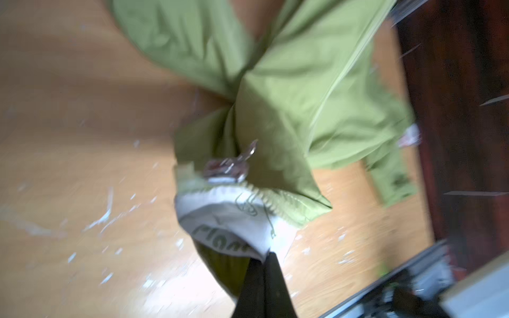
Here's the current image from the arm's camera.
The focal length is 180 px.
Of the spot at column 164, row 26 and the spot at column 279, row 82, the spot at column 279, row 82 is higher.
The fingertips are 21.5 cm off the table.
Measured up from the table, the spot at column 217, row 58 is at 3.7 cm.
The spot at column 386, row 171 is 2.9 cm above the table.
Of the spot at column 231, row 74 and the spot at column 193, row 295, the spot at column 231, row 74 is higher.
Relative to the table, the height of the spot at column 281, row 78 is 9.9 cm.
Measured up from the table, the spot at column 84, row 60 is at 0.0 cm.
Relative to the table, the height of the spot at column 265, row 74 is 8.9 cm.
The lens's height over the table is 30.5 cm.
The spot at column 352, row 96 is 5.3 cm above the table.
